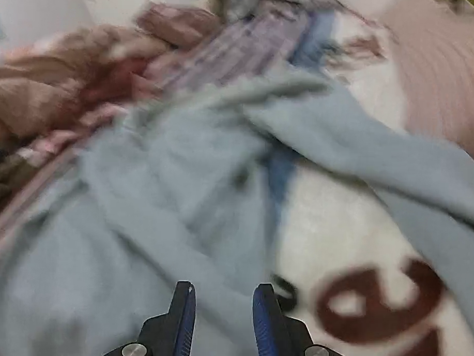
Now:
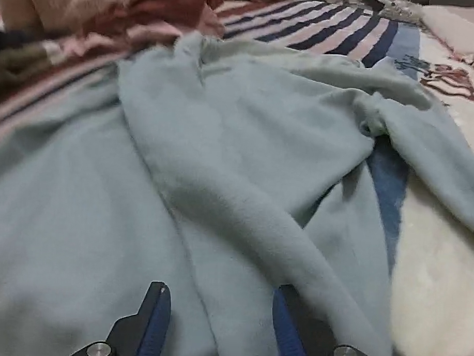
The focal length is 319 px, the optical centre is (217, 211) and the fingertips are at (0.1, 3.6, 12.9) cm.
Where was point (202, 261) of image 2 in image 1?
[145, 277]
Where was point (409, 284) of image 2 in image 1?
[293, 235]
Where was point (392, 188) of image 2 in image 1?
[283, 170]
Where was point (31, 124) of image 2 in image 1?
[29, 219]
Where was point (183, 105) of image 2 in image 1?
[127, 171]
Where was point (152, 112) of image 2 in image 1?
[106, 183]
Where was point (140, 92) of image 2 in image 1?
[97, 171]
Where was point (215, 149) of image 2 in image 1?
[146, 193]
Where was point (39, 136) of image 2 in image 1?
[37, 225]
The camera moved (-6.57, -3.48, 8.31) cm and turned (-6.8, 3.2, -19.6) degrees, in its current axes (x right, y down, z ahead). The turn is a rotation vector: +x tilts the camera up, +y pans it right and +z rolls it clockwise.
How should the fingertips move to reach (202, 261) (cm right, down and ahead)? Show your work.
Same point in image 1: (145, 277)
Lens distortion: small
Corrected for the turn = (145, 277) rotated by (6.8, -3.2, 19.6) degrees = (116, 209)
Parallax in x = 116 - 202 = -86 px
Pixels from centre = 116 - 217 = -101 px
Depth = (focal length * move right - pixels from centre * move ahead) / parallax = (319 * (-6.57) - (-101) * 8.31) / (-86) = (-2095.83 - (-839.31)) / (-86) = -1256.52 / (-86) = 14.6 cm
Right of the camera = (x - centre x) * depth / focal length = (202 - 217) * 14.6 / 319 = -0.7 cm
Down from the camera = (y - centre y) * depth / focal length = (261 - 211) * 14.6 / 319 = 2.3 cm
From the fingertips = (right, down, depth) - fingertips = (-0.7, 2.3, 14.6) - (0.1, 3.6, 12.9) = (-0.8, -1.3, 1.7) cm
Between the fingers? no
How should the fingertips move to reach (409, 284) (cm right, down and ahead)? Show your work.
Same point in image 1: (293, 235)
Lens distortion: too large to triangulate
Depth by eye: about 14.7 cm
Right of the camera: about 10.4 cm
Down from the camera: about 3.9 cm
From the fingertips = (right, down, depth) - fingertips = (10.4, 3.9, 14.7) - (0.1, 3.6, 12.9) = (10.3, 0.3, 1.8) cm
Between the fingers? no
